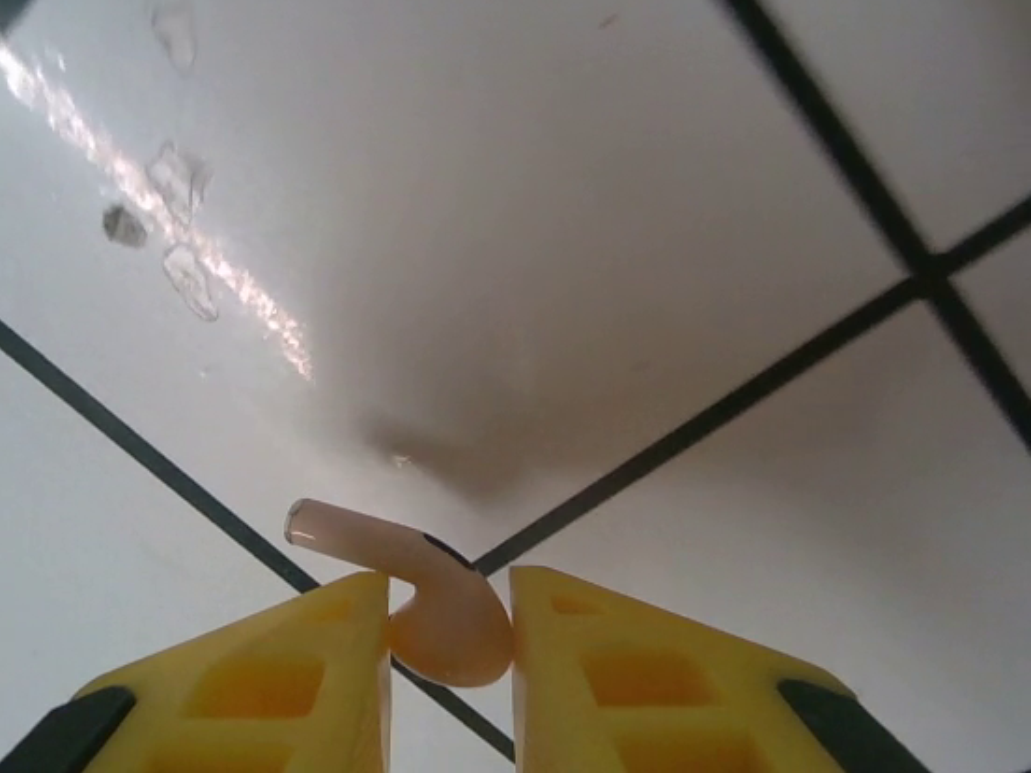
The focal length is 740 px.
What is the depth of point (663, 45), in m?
0.083
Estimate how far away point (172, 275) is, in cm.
9.9
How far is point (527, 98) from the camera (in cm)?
8.7
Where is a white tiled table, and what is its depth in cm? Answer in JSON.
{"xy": [622, 161], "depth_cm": 8.9}
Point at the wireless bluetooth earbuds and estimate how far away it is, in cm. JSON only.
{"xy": [434, 628], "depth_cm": 9.5}
